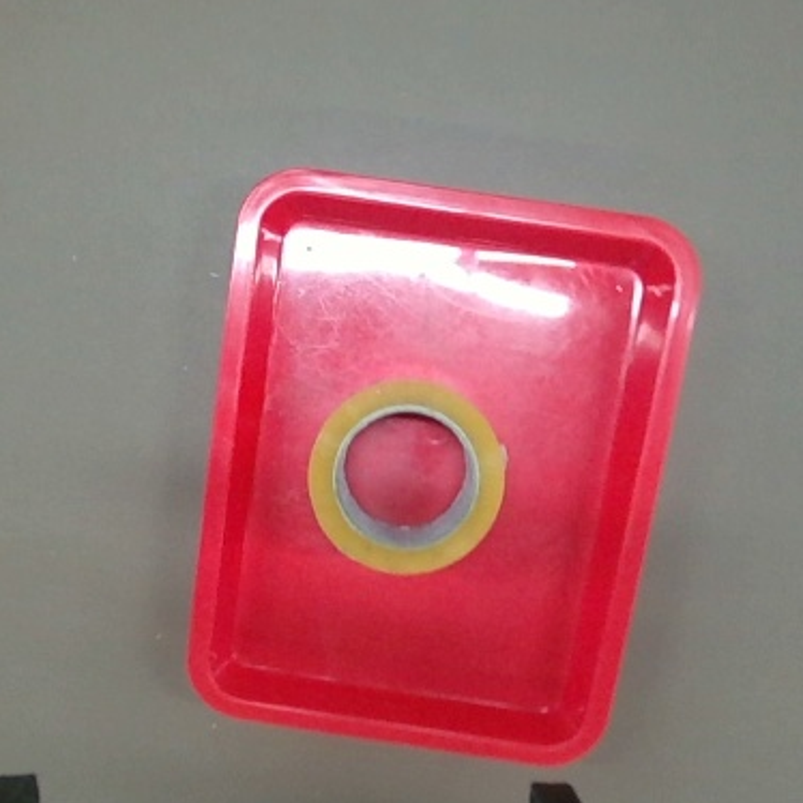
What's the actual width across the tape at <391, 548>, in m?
about 0.117 meters

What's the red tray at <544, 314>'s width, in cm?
about 26.3 centimeters

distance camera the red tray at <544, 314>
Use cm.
about 49.8 centimeters

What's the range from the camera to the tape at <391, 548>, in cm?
about 50.5 centimeters

